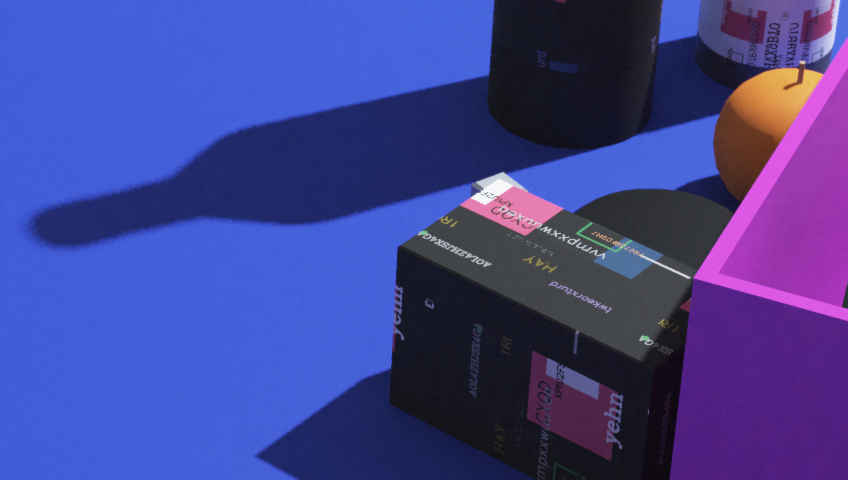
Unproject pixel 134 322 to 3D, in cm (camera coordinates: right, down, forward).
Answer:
(-11.9, 3.4, 125.9)

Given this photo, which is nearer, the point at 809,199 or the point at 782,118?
the point at 809,199

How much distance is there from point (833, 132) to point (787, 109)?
0.594ft

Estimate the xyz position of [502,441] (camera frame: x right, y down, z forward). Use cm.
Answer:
(3.0, 7.8, 118.8)

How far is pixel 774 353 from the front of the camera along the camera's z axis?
39.67 inches

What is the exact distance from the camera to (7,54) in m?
1.43

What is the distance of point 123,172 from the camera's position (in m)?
1.35

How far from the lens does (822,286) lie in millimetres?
1190

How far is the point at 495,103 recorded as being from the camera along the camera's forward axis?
1.40 m

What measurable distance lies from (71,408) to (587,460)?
0.21 metres

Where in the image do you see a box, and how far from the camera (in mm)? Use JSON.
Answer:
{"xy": [541, 339], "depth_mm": 1150}

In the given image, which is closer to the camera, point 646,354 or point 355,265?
point 646,354

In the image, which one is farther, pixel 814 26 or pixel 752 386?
pixel 814 26

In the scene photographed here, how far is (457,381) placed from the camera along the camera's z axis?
1.19 metres

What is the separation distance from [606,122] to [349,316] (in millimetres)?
180

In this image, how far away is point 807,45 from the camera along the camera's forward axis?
4.666 feet

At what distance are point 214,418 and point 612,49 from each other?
0.27 m

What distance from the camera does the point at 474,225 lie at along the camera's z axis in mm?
1192
